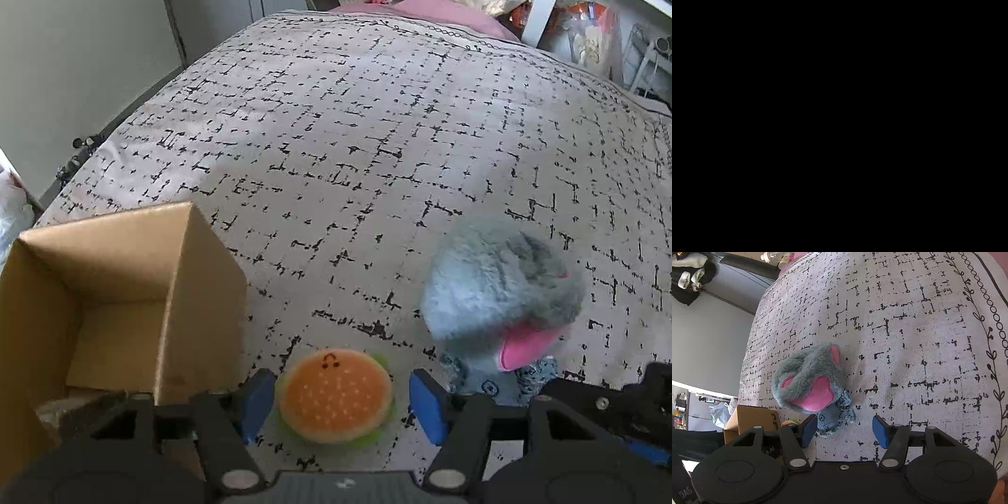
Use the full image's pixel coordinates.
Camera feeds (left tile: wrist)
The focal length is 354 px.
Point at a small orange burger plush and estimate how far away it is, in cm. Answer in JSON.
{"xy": [333, 395], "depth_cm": 16.4}
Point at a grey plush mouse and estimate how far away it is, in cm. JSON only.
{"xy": [499, 292], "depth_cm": 13.3}
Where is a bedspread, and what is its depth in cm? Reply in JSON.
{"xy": [372, 141], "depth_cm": 29.2}
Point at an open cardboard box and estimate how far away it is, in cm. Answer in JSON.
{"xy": [111, 307], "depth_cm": 22.5}
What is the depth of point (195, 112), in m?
0.347
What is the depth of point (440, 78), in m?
0.356
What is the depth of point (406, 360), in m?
0.197
